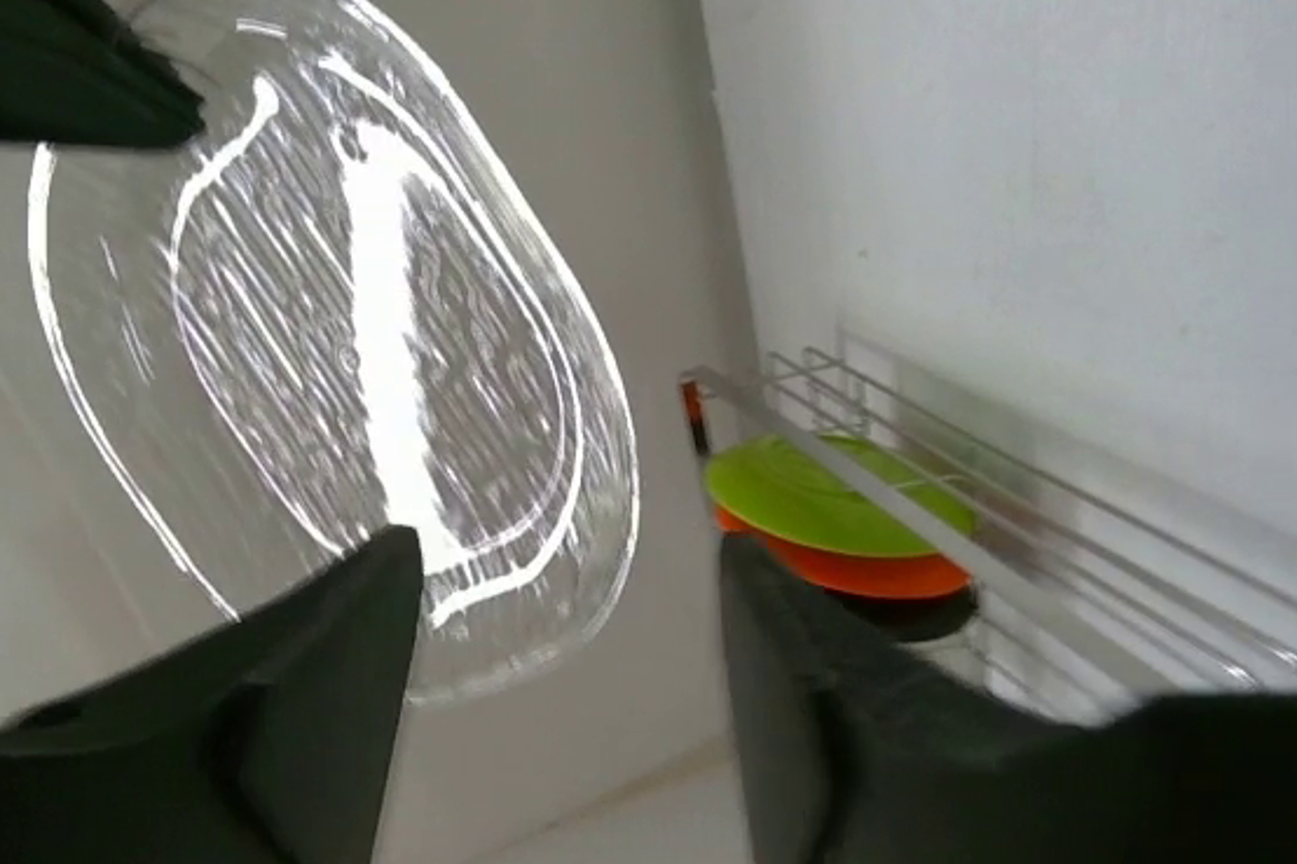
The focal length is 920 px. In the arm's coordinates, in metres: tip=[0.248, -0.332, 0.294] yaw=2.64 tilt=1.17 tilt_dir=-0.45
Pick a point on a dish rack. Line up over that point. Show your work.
Dish rack: at (1167, 600)
Going straight down, the gripper lands: right of the image
Gap right in the image: about -0.007 m
Gap up in the image: about -0.252 m
Image right, in the arm's axes = (cos(yaw), sin(yaw)) = (cos(2.64), sin(2.64)) = (-0.877, 0.481)
Image up, in the arm's axes = (-sin(yaw), cos(yaw)) = (-0.481, -0.877)
Move = gap right * image right + gap up * image up = -0.007 * (-0.877, 0.481) + (-0.252) * (-0.481, -0.877) = (0.127, 0.218) m
Goal = tip + move = (0.248, -0.332) + (0.127, 0.218) = (0.375, -0.114) m
Length of the move = sqrt(0.127^2 + 0.218^2) = 0.252 m
Already lined up (within 0.02 m)? 0.252 >= 0.02, so no
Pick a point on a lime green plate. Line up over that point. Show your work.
Lime green plate: at (766, 483)
Going straight down, the gripper lands: right of the image
Gap right in the image: about -0.153 m
Gap up in the image: about -0.282 m
Image right, in the arm's axes = (cos(yaw), sin(yaw)) = (cos(2.64), sin(2.64)) = (-0.877, 0.481)
Image up, in the arm's axes = (-sin(yaw), cos(yaw)) = (-0.481, -0.877)
Move = gap right * image right + gap up * image up = -0.153 * (-0.877, 0.481) + (-0.282) * (-0.481, -0.877) = (0.270, 0.174) m
Goal = tip + move = (0.248, -0.332) + (0.270, 0.174) = (0.518, -0.158) m
Length of the move = sqrt(0.270^2 + 0.174^2) = 0.321 m
Already lined up (within 0.02 m)? 0.321 >= 0.02, so no
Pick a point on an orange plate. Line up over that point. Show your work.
Orange plate: at (923, 577)
Going straight down, the gripper lands: right of the image
Gap right in the image: about -0.075 m
Gap up in the image: about -0.293 m
Image right, in the arm's axes = (cos(yaw), sin(yaw)) = (cos(2.64), sin(2.64)) = (-0.877, 0.481)
Image up, in the arm's axes = (-sin(yaw), cos(yaw)) = (-0.481, -0.877)
Move = gap right * image right + gap up * image up = -0.075 * (-0.877, 0.481) + (-0.293) * (-0.481, -0.877) = (0.207, 0.221) m
Goal = tip + move = (0.248, -0.332) + (0.207, 0.221) = (0.455, -0.111) m
Length of the move = sqrt(0.207^2 + 0.221^2) = 0.303 m
Already lined up (within 0.02 m)? 0.303 >= 0.02, so no
